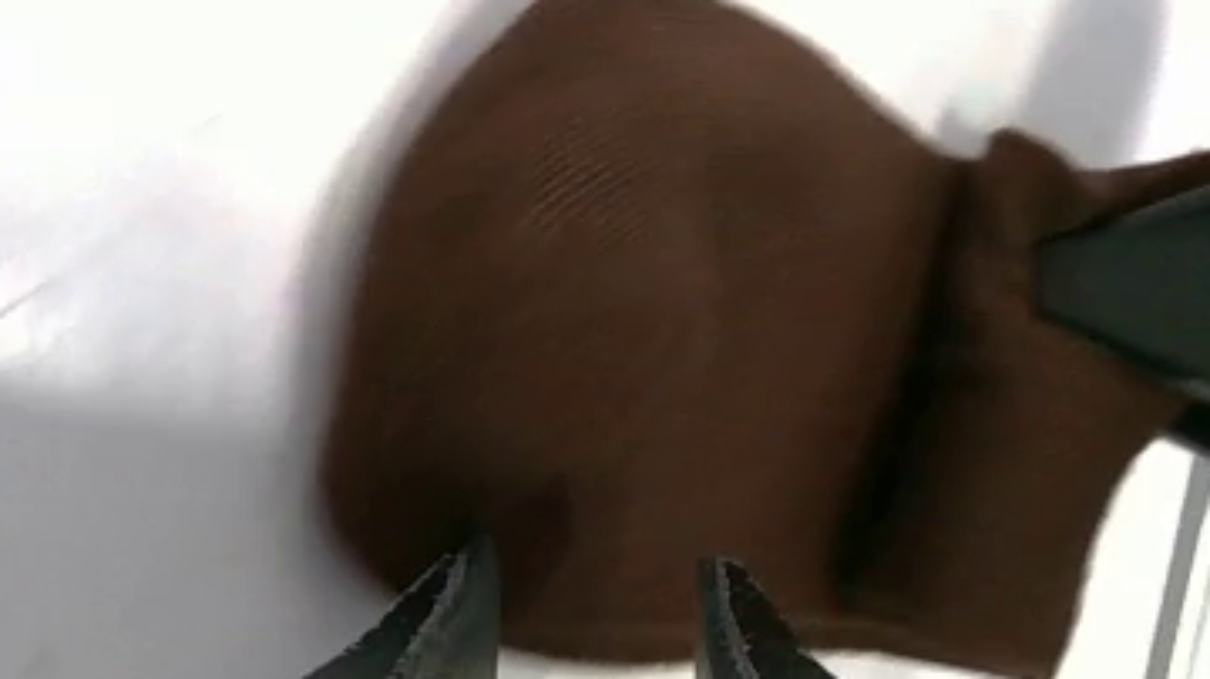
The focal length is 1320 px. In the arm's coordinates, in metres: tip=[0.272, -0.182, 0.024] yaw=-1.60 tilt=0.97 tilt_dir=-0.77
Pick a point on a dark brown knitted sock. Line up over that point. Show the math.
Dark brown knitted sock: at (687, 314)
Spot straight below the gripper: (541, 561)
Gap right in the image ≈ 0.020 m
Gap up in the image ≈ 0.028 m
Image right, in the arm's axes = (cos(yaw), sin(yaw)) = (cos(-1.60), sin(-1.60)) = (-0.029, -1.000)
Image up, in the arm's axes = (-sin(yaw), cos(yaw)) = (1.000, -0.029)
Move = gap right * image right + gap up * image up = 0.020 * (-0.029, -1.000) + 0.028 * (1.000, -0.029) = (0.027, -0.021) m
Goal = tip + move = (0.272, -0.182) + (0.027, -0.021) = (0.299, -0.203) m
Distance to move = sqrt(0.027^2 + (-0.021)^2) = 0.034 m
Lined up to begin with (within 0.02 m)? 0.034 >= 0.02, so no
